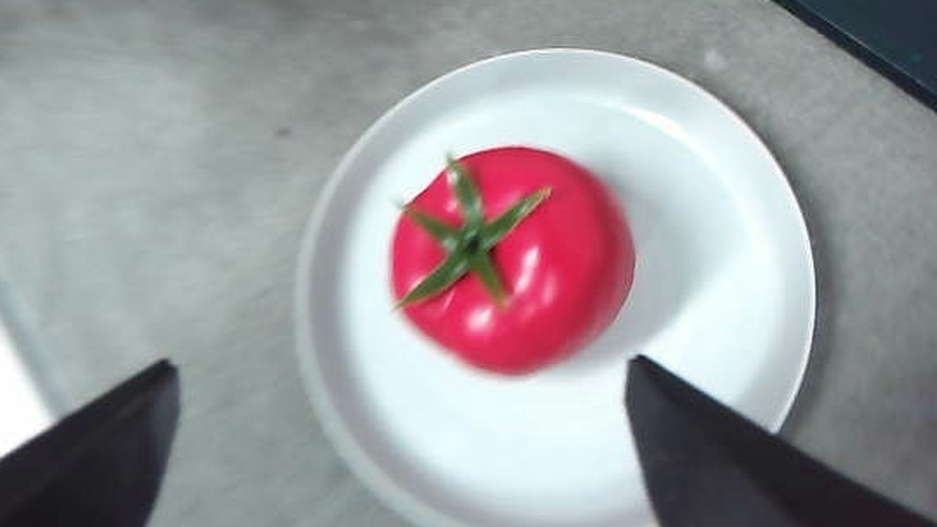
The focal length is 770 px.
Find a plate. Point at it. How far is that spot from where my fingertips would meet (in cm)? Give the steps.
Where the fingertips would meet: at (407, 382), depth ~ 12.3 cm
Plate: at (731, 301), depth ~ 27.4 cm
Ahead = object depth - fingertip depth = 27.4 - 12.3 = 15.1 cm
Right of the fingertips ~ 11.5 cm
Down from the fingertips ~ 0.7 cm
Total distance = sqrt(ahead**2 + right**2 + down**2) = sqrt(15.1**2 + 11.5**2 + 0.7**2) = 19.0 cm
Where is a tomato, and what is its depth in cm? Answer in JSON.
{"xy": [512, 256], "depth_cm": 24.3}
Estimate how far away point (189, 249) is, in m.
0.355
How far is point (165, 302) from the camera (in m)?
0.350
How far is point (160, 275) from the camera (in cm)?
35.6
